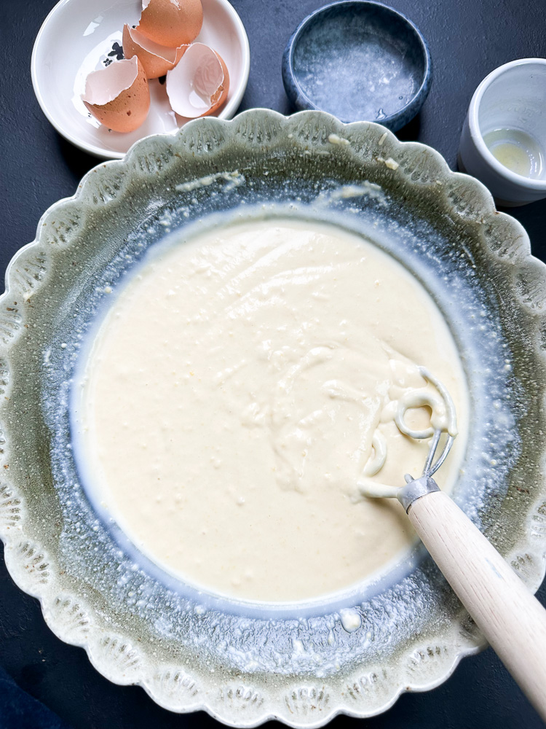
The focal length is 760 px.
Question: Would you say the brown eggshell near (119,95) sits under 0.3 meters away from the camera?
Answer: No.

Question: Please tell me the depth of the surface at (520,149) as seen from the camera. Report lengths in m. No need to be exact. Answer in a sentence.
Answer: The camera's distance to the surface at (520,149) comes out to 0.51 meters.

Question: The surface at (411,81) closer than 0.2 meters to the lens?
Answer: No.

Question: distance the surface at (189,1) and the brown eggshell near (119,95)
Report lengths in m. No need to be exact. Answer in a sentence.
Answer: The direct distance between the surface at (189,1) and the brown eggshell near (119,95) works out to 0.08 meters.

Question: For this image, determine the depth of the surface at (512,282). Report lengths in m. No need to be exact. Answer in a sentence.
Answer: The picture puts the surface at (512,282) at a depth of 0.46 meters.

Question: Depth reading at the surface at (189,1)? Report lengths in m. No need to be exact. Answer in a sentence.
Answer: The camera is separated from the surface at (189,1) by 0.48 meters.

Question: What is the distance between the surface at (520,149) and the surface at (512,282), measured point to point? Report lengths in m. No need to be exact. Answer in a sentence.
Answer: The straight-line distance between the surface at (520,149) and the surface at (512,282) is 0.11 meters.

